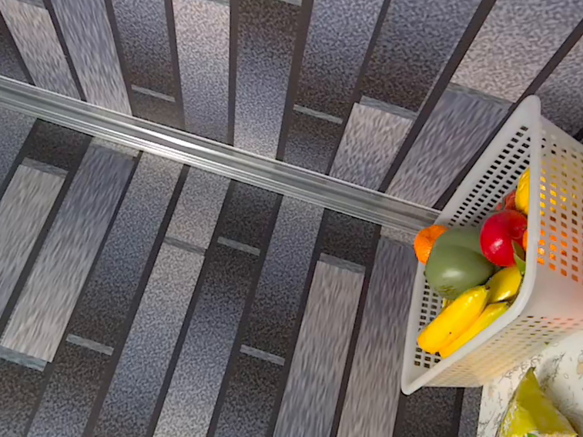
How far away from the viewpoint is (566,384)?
0.568 meters

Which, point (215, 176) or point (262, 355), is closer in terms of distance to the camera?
point (262, 355)

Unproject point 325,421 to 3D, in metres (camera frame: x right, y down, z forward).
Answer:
(0.050, 0.290, 0.766)

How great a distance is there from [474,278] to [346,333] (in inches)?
9.02

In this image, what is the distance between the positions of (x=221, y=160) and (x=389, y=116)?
1.001ft

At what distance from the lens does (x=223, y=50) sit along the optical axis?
2.331 ft

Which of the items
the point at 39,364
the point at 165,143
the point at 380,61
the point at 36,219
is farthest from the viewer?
the point at 165,143

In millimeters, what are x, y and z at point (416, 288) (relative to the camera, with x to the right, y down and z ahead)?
(202, 110, 860)

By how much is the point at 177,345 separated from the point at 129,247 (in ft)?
0.572

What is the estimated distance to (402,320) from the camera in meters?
0.846

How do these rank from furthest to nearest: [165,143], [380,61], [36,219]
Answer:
[165,143] → [36,219] → [380,61]

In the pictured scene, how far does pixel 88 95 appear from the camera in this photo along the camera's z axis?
0.876m

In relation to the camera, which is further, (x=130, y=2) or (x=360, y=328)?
(x=360, y=328)

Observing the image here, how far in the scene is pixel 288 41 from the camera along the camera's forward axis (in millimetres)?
670

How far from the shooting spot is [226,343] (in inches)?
31.29

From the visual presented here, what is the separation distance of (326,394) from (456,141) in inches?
15.43

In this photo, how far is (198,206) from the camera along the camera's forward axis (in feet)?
2.895

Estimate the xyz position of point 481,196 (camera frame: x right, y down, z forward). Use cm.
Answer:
(26.9, -2.5, 77.0)

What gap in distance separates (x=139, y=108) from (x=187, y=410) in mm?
467

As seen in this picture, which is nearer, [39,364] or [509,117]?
[509,117]

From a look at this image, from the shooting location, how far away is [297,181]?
2.947 feet

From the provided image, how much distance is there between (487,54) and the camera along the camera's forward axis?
2.006 feet

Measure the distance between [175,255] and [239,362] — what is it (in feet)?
0.643
